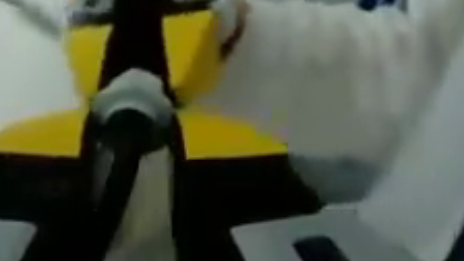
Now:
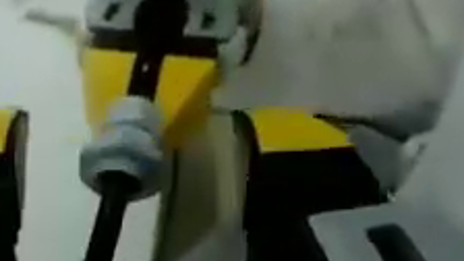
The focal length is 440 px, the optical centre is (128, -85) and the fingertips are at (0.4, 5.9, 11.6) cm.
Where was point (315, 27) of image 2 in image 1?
[289, 54]
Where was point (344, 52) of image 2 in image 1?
[310, 89]
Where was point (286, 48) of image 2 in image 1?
[258, 65]
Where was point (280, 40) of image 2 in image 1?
[255, 54]
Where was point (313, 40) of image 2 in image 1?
[285, 66]
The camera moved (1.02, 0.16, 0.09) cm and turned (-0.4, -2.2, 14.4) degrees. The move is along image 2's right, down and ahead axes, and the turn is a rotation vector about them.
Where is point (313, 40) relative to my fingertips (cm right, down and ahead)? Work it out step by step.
Match in image 1: (285, 66)
Lens distortion: too large to triangulate
Depth: about 31.4 cm
Right of the camera: about 14.6 cm
Down from the camera: about 9.8 cm
Offset = (right, down, depth) - fingertips = (14.6, 9.8, 31.4) - (0.4, 5.9, 11.6) = (14.2, 3.9, 19.8) cm
Between the fingers? no
